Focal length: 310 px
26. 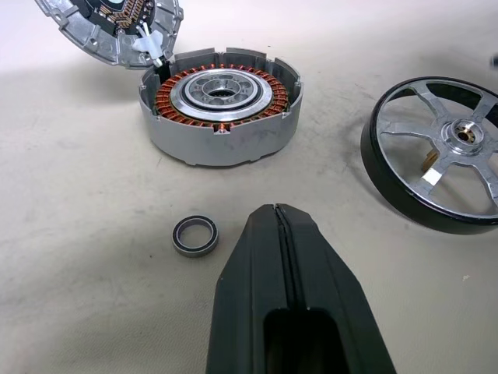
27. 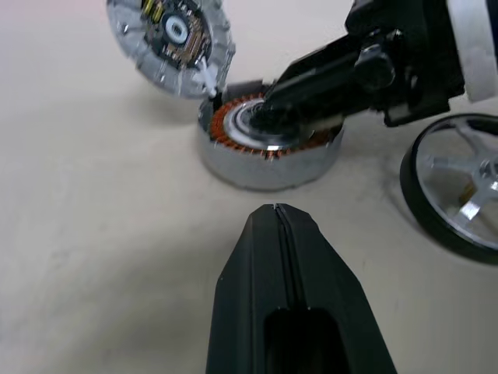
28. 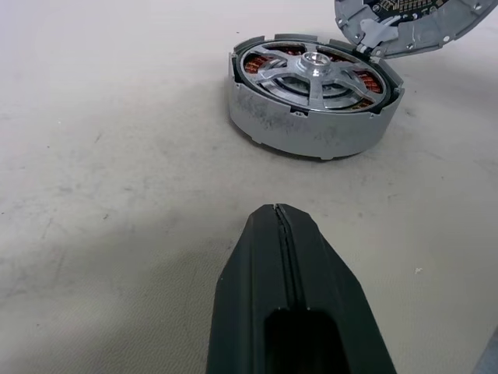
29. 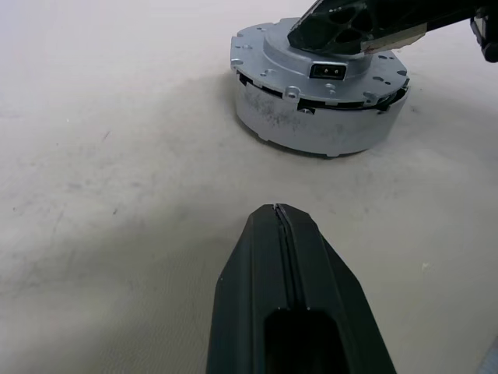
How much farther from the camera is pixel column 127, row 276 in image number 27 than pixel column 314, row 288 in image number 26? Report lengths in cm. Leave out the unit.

8.3

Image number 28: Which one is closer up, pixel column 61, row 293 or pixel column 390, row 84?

pixel column 61, row 293

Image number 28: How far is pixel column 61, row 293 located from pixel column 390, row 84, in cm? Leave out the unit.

17.7

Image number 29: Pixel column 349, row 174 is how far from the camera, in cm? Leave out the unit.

15.3

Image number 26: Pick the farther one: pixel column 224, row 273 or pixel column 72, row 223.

pixel column 72, row 223

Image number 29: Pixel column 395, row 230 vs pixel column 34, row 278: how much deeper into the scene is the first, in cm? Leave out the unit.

2.7

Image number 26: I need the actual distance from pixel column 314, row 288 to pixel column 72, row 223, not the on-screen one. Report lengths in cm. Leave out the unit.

12.4

